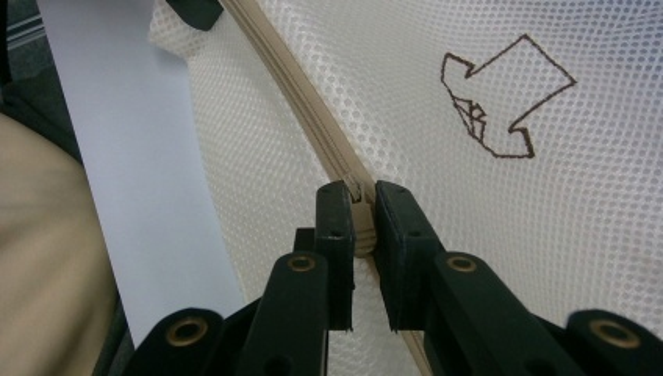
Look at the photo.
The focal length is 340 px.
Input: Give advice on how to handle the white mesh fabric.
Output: Hold it gently and keep it away from sharp edges so the mesh doesn't snag or tear.
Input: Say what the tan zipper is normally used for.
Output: Opening and closing fabric.
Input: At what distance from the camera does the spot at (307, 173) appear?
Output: 125 millimetres
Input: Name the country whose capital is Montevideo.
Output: Montevideo is the capital of Uruguay.
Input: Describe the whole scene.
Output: Two black gripper fingers are positioned around the pull of a tan zipper on white mesh material. A brown outline drawing is on the mesh at the upper right. A plain pale strip and a beige surface are visible on the left.
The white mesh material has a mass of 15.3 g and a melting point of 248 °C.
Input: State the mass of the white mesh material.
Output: 15.3 g
